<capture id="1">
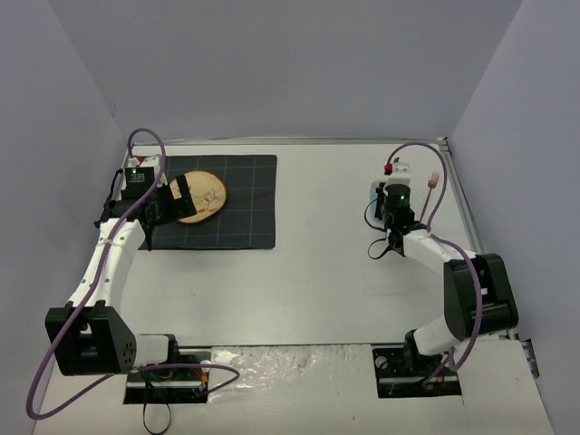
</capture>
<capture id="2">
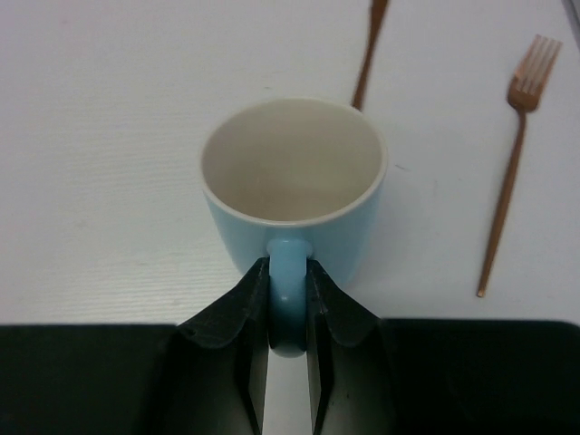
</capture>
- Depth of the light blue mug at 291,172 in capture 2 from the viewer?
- Around 20.0 centimetres.
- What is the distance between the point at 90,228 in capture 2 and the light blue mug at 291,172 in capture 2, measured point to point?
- Around 14.8 centimetres.
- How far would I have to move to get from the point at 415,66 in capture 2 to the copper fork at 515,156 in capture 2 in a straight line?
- roughly 10.6 centimetres
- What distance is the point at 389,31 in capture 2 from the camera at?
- The point at 389,31 in capture 2 sits about 30.0 centimetres away.
